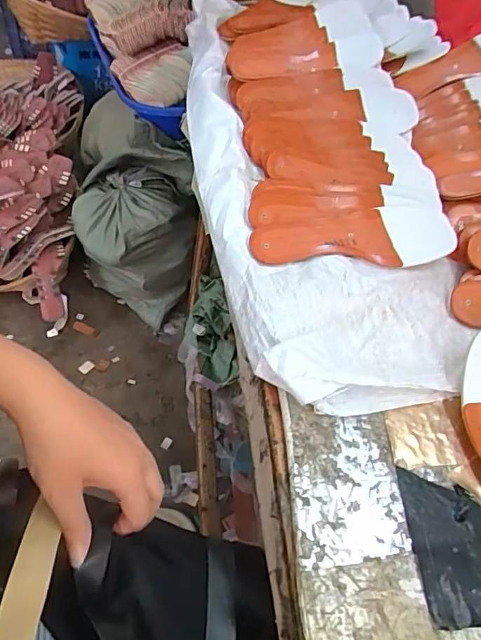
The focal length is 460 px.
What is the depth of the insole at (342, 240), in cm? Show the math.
Edges: (249, 236), (457, 242)
Real size ~ 23.3 cm
Size in pixels = sqrt((457 - 249)**2 + (242 - 236)**2) = 208 px
Depth = focal length * real size / size in pixels = 460 * 23.3 / 208 = 51.5 cm
